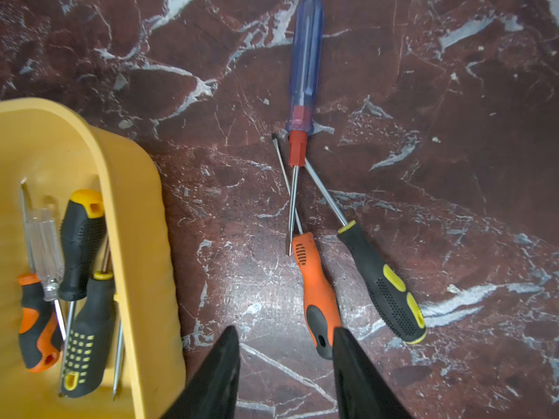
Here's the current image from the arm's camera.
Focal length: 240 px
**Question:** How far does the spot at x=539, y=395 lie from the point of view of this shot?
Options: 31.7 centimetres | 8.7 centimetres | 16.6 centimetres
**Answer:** 16.6 centimetres

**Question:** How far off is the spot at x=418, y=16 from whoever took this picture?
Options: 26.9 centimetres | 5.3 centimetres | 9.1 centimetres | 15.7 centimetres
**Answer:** 15.7 centimetres

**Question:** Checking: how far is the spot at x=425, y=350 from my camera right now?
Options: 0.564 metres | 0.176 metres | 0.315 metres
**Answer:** 0.176 metres

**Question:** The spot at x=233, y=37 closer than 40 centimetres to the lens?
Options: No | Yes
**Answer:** Yes

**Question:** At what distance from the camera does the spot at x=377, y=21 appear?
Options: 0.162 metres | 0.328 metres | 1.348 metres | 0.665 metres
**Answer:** 0.162 metres

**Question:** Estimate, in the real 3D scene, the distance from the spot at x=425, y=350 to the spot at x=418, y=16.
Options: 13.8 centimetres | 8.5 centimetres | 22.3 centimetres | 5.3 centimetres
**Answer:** 22.3 centimetres

